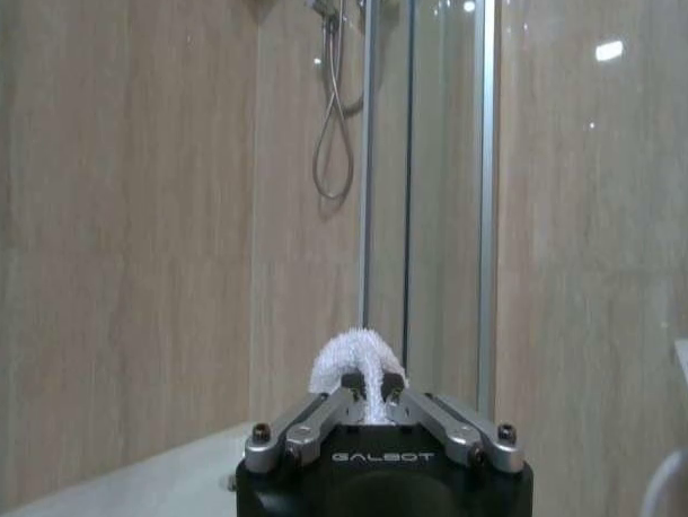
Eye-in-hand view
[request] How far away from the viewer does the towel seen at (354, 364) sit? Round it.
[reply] 21 cm from the camera.
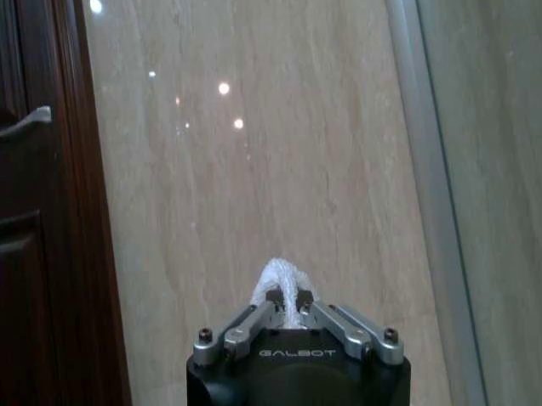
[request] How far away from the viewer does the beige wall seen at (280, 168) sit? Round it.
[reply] 46 cm from the camera.
